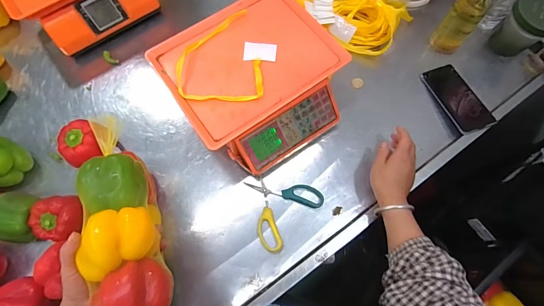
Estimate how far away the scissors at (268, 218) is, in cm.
55.8
